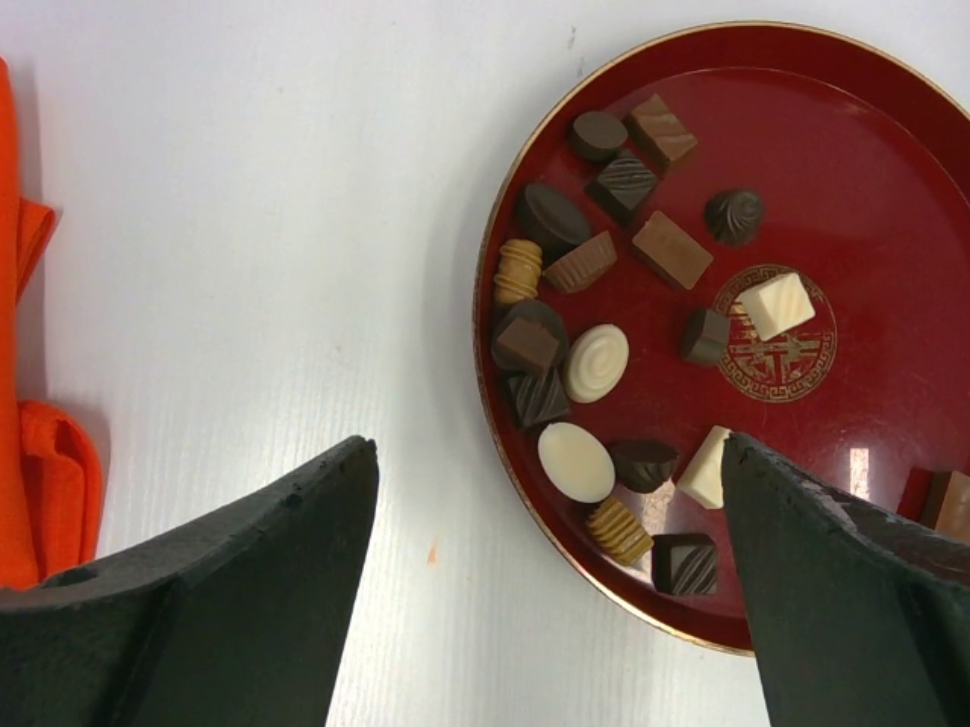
> Would turning the camera right swing it away from or toward the gold emblem?
Toward
> Which direction, left or right, would a camera pan that heads away from the red plate at pixel column 908, row 386?
Left
